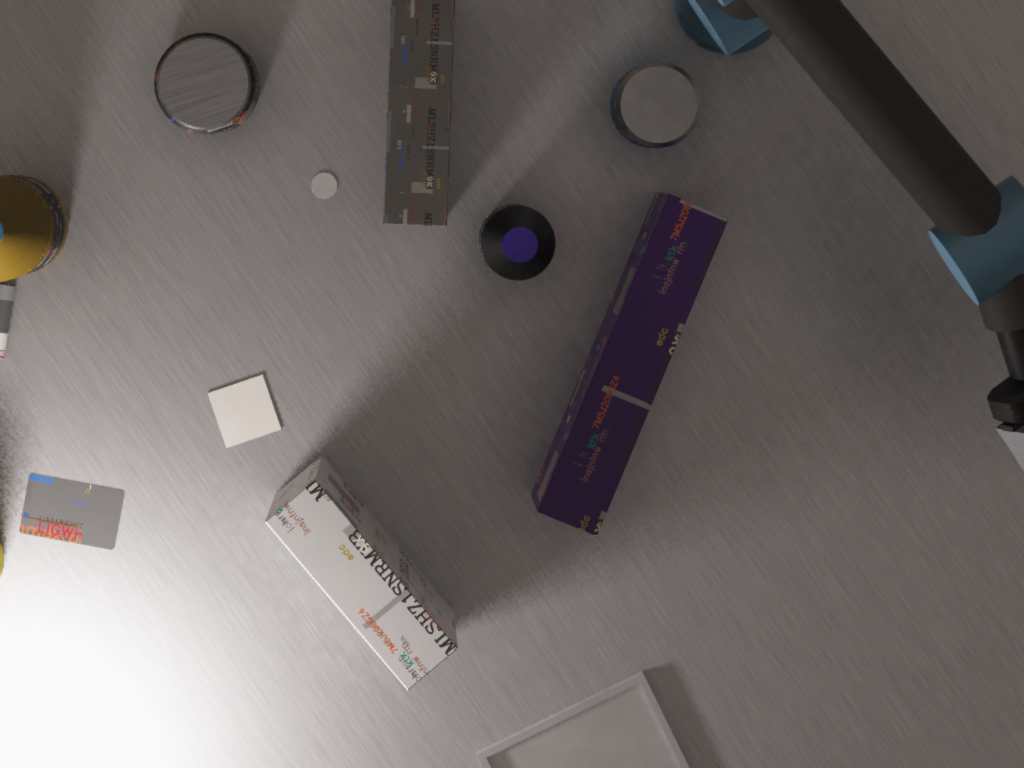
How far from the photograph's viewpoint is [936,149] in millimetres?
3414

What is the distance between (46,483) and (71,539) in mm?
54

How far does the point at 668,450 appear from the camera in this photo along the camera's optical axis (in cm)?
378.3

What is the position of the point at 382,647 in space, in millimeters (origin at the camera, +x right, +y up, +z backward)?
(-107, -217, -3503)

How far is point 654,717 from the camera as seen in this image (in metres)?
3.793

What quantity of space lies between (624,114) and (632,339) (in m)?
0.205

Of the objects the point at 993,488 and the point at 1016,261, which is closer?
the point at 1016,261

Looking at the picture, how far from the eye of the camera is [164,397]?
3.769m

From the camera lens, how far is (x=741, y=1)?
3473 mm

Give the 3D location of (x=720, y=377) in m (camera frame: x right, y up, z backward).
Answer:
(0.185, 0.006, -3.781)

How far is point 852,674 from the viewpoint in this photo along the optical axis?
3.799 meters

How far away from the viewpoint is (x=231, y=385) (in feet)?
12.358

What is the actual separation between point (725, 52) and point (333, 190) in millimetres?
391

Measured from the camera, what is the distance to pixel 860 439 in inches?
149.10

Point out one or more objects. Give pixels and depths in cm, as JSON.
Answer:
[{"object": "box", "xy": [364, 572], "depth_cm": 349.9}, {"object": "card", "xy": [71, 511], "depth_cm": 377.2}]

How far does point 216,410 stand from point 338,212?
0.676 ft

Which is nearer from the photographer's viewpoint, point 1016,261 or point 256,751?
point 1016,261
